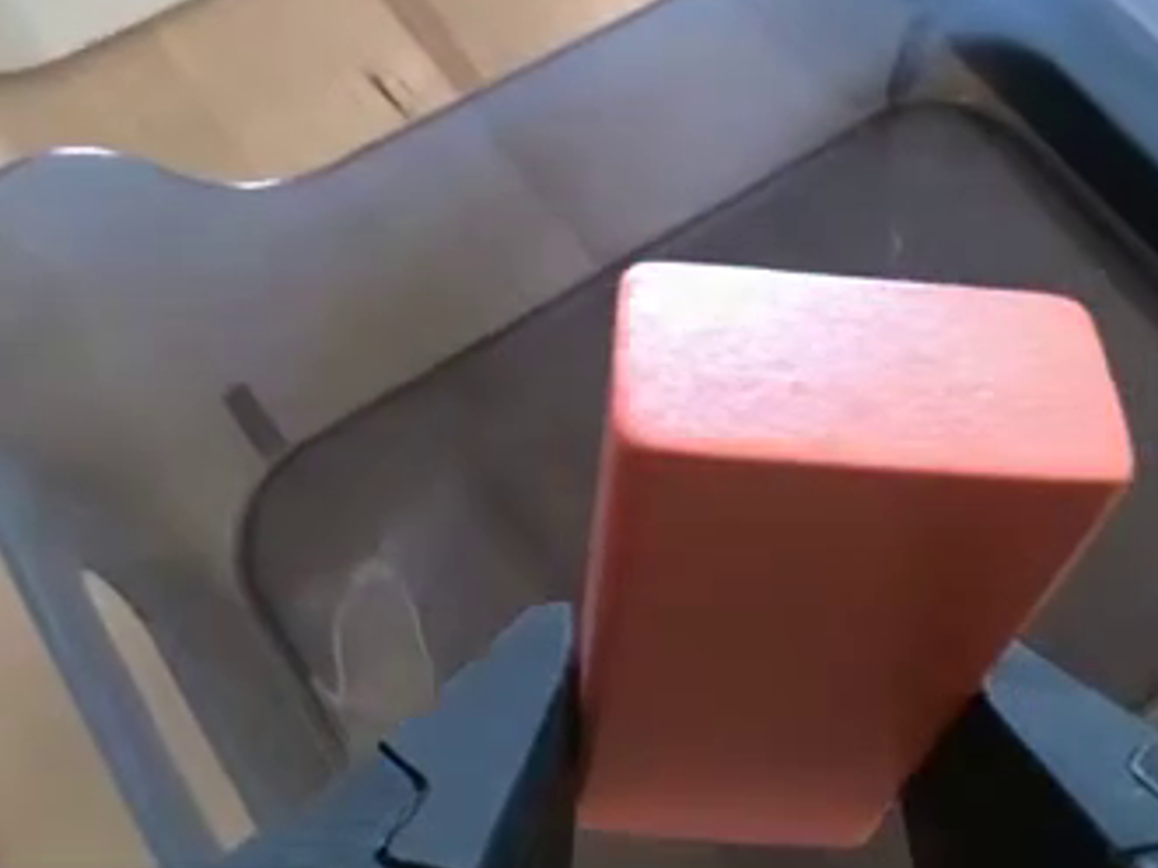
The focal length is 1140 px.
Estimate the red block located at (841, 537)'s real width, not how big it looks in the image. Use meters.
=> Something like 0.031 meters.
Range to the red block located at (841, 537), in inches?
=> About 2.8 inches from the camera.
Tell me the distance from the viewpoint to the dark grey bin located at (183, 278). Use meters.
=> Its depth is about 0.153 meters.
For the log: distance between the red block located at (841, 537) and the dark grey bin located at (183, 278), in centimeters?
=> Approximately 11.4 centimeters.
